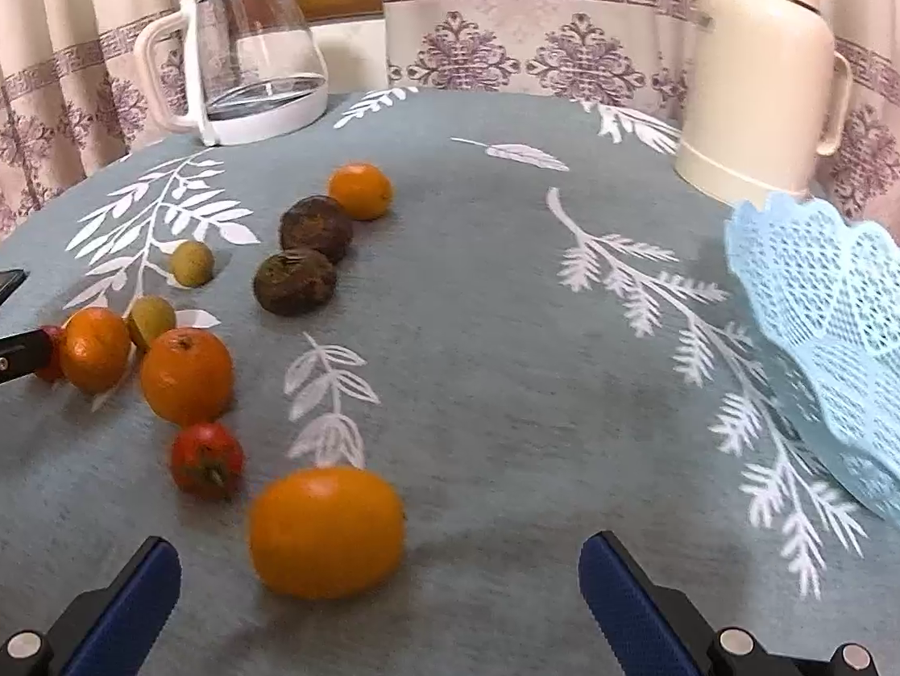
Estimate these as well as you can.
Input: Which is wider when you consider the real objects, the oval orange fruit near (326, 532) or the tomato near (205, 460)?
Output: the oval orange fruit
Input: Seen from the camera, does the tomato near (205, 460) appear farther or closer than the jug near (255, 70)?
Output: closer
Input: Tell me which way the jug should move sideways to be centred in the frame.
Output: right
Input: Imagine sliding the oval orange fruit near (326, 532) to where the jug near (255, 70) is: how far left/right, up/down and forward/back does it go, by the camera's axes?
Output: 0.116m to the left / 0.376m up / 0.304m forward
Input: State which way the tomato near (205, 460) must move sideways for it to be horizontally centred in the photo.
Output: right
Input: Does the jug need to move down or up in the image so that it reaches the tomato near (205, 460)?
Output: down
